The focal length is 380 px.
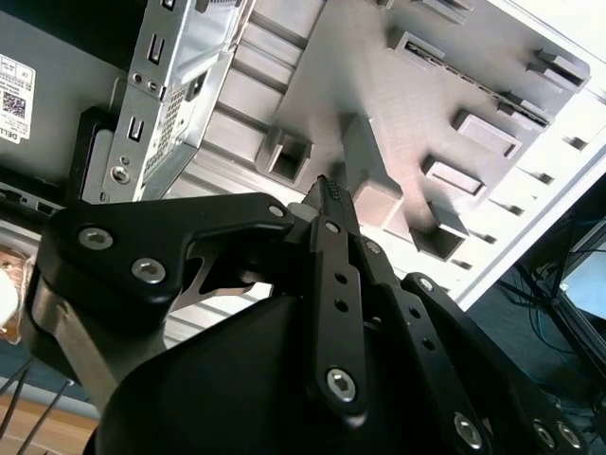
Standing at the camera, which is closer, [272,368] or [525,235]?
[272,368]

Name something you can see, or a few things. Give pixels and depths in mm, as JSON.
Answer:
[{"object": "narrow strip", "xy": [480, 86], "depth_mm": 308}]

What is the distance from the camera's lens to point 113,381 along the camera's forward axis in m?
0.067

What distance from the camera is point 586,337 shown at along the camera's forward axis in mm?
1147

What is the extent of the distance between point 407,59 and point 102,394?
311mm

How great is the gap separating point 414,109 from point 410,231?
0.123 meters

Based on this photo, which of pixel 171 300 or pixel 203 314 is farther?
pixel 203 314

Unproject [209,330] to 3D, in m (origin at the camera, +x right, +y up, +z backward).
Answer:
(-0.018, -0.021, -0.075)

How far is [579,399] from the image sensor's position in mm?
1837

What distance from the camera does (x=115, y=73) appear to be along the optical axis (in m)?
0.171

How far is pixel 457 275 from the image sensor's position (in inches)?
16.75

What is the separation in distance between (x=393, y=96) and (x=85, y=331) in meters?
0.302

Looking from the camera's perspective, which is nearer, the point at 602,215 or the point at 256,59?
the point at 256,59

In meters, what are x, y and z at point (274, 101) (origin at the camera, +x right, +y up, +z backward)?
(-0.025, 0.108, -0.330)

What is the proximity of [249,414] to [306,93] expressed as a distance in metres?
0.297

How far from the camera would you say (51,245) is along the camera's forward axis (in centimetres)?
7.3

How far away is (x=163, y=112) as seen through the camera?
0.173m

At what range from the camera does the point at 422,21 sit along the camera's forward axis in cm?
28.6
